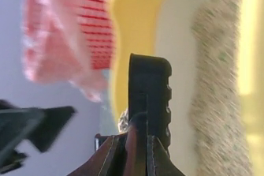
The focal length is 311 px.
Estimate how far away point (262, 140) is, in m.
0.192
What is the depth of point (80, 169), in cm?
10.1
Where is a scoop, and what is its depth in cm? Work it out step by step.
Pixel: (150, 93)
Edges: (128, 99), (168, 100)
Size in the image = √((168 - 128)² + (100 - 99)²) = 40 px
True size ≈ 2.5 cm
Depth = focal length × true size / size in the image = 311 × 2.5 / 40 = 19.4 cm
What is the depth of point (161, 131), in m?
0.186
